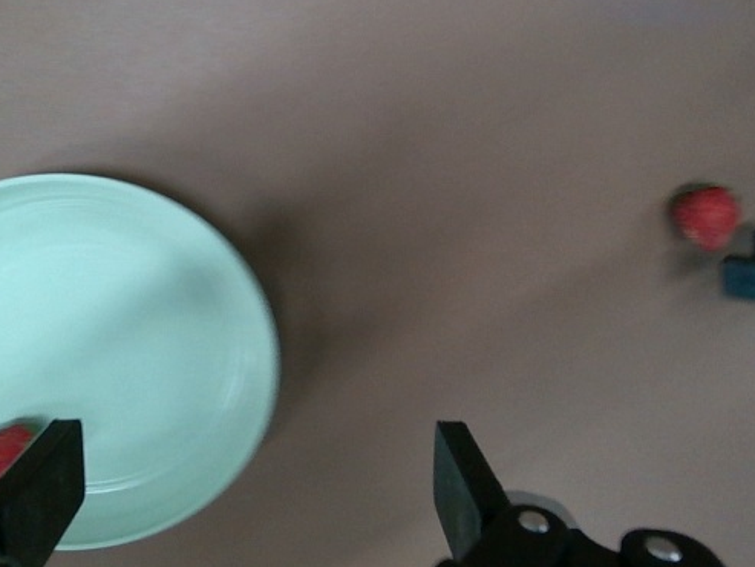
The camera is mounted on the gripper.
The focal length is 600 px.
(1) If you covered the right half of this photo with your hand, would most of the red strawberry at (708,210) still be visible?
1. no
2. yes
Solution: 1. no
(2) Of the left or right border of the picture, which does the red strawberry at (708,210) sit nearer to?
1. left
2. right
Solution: 2. right
